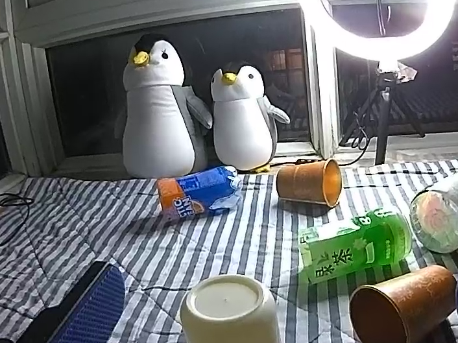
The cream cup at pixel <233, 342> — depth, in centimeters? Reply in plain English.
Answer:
The camera is separated from the cream cup at pixel <233, 342> by 25.6cm.
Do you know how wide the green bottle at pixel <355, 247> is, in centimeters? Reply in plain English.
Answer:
The width of the green bottle at pixel <355, 247> is 6.0cm.
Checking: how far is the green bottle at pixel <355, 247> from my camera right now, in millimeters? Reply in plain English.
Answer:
Looking through the camera, the green bottle at pixel <355, 247> is about 426mm away.
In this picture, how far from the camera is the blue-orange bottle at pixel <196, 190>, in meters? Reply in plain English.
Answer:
From where the picture was taken, the blue-orange bottle at pixel <196, 190> is about 0.592m away.
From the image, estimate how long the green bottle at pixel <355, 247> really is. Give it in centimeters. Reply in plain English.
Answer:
A ruler laid along the green bottle at pixel <355, 247> would read about 12.7cm.
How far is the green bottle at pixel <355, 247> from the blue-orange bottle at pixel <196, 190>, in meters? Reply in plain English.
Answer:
Measured point to point, the green bottle at pixel <355, 247> and the blue-orange bottle at pixel <196, 190> are 0.272m apart.
